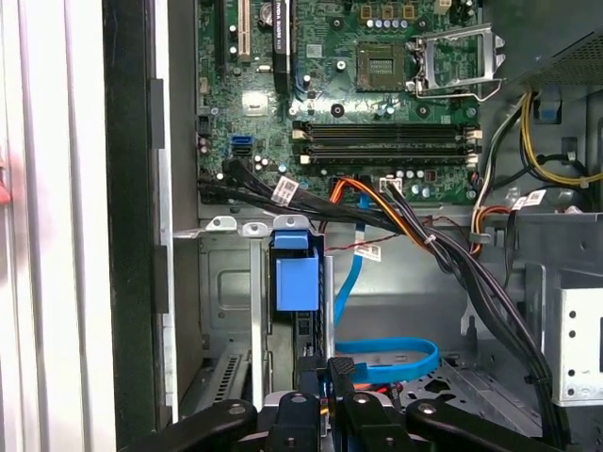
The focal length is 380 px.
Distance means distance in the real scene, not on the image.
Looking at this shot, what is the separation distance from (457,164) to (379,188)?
3.06 inches

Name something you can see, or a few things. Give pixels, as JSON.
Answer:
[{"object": "looped blue flat data cable", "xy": [386, 357]}]

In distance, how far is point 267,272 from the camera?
192 millimetres

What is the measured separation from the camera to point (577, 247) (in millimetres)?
220

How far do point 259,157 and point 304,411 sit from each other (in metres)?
0.236

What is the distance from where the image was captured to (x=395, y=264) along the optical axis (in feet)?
1.147

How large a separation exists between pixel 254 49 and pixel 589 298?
0.297 m

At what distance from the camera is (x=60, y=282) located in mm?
340

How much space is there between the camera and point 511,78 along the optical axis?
0.963 ft

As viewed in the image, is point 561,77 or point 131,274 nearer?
point 131,274

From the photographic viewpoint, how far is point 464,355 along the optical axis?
13.82 inches

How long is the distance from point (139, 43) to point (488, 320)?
0.242 m

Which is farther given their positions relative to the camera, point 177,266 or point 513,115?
point 513,115

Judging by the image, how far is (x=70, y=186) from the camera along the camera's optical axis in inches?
13.28

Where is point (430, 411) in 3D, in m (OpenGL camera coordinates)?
(0.038, -0.052, -0.107)

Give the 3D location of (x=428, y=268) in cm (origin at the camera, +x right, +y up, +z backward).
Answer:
(12.1, -3.6, -35.1)

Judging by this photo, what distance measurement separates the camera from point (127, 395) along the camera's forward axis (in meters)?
0.169
